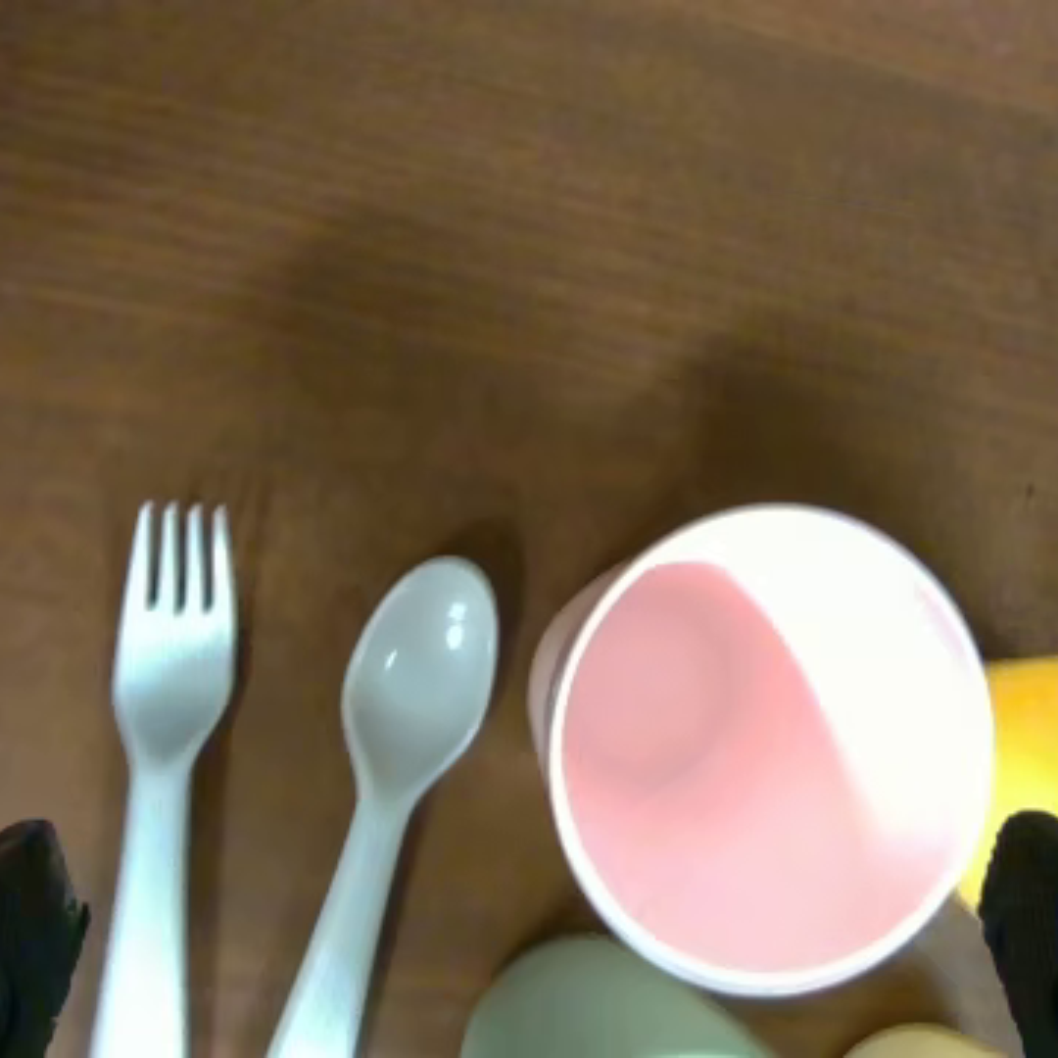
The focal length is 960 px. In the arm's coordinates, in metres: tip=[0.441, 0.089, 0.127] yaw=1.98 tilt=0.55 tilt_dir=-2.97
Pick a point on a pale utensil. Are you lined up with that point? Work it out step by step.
Pale utensil: at (415, 689)
Going straight down, the gripper lands at: (458, 714)
Gap right in the picture ≈ -0.010 m
Gap up in the picture ≈ 0.007 m
Picture right, in the arm's axes = (cos(yaw), sin(yaw)) = (cos(1.98), sin(1.98)) = (-0.398, 0.917)
Picture up, in the arm's axes = (-sin(yaw), cos(yaw)) = (-0.917, -0.398)
Move = gap right × picture right + gap up × picture up = -0.010 × (-0.398, 0.917) + 0.007 × (-0.917, -0.398) = (-0.002, -0.012) m
Goal = tip + move = (0.441, 0.089) + (-0.002, -0.012) = (0.439, 0.077) m
Distance to move = √((-0.002)² + (-0.012)²) = 0.012 m
Lined up (within 0.02 m)? 0.012 < 0.02, so yes
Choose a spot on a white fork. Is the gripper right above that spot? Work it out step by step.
White fork: at (174, 656)
Going straight down, the gripper lands at: (458, 714)
Gap right in the picture ≈ -0.065 m
Gap up in the picture ≈ 0.014 m
Picture right, in the arm's axes = (cos(yaw), sin(yaw)) = (cos(1.98), sin(1.98)) = (-0.398, 0.917)
Picture up, in the arm's axes = (-sin(yaw), cos(yaw)) = (-0.917, -0.398)
Move = gap right × picture right + gap up × picture up = -0.065 × (-0.398, 0.917) + 0.014 × (-0.917, -0.398) = (0.013, -0.065) m
Goal = tip + move = (0.441, 0.089) + (0.013, -0.065) = (0.454, 0.024) m
Distance to move = √(0.013² + (-0.065)²) = 0.066 m
Lined up (within 0.02 m)? 0.066 ≥ 0.02, so no
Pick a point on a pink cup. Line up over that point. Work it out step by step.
Pink cup: at (762, 730)
Going straight down, the gripper lands at: (458, 714)
Gap right in the picture ≈ 0.067 m
Gap up in the picture ≈ -0.002 m
Picture right, in the arm's axes = (cos(yaw), sin(yaw)) = (cos(1.98), sin(1.98)) = (-0.398, 0.917)
Picture up, in the arm's axes = (-sin(yaw), cos(yaw)) = (-0.917, -0.398)
Move = gap right × picture right + gap up × picture up = 0.067 × (-0.398, 0.917) + (-0.002) × (-0.917, -0.398) = (-0.025, 0.062) m
Goal = tip + move = (0.441, 0.089) + (-0.025, 0.062) = (0.416, 0.151) m
Distance to move = √((-0.025)² + 0.062²) = 0.067 m
Lined up to begin with (within 0.02 m)? 0.067 ≥ 0.02, so no
